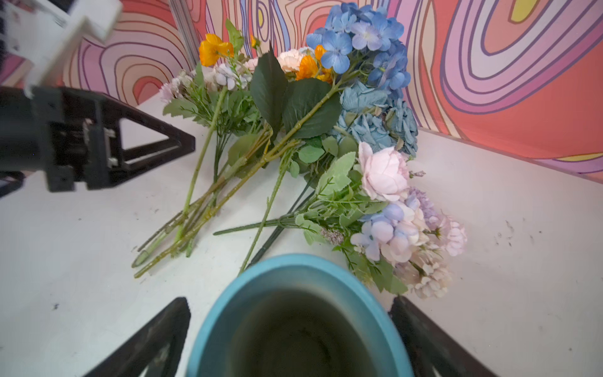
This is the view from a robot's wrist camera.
Checking: how far is point column 156, row 251 from my camera right now, in inches? Number only.
12.5
Which one's nearer, point column 145, row 342 or point column 479, row 304?
point column 145, row 342
What's the camera depth reading for point column 166, row 208, in inches? Number only.
14.3
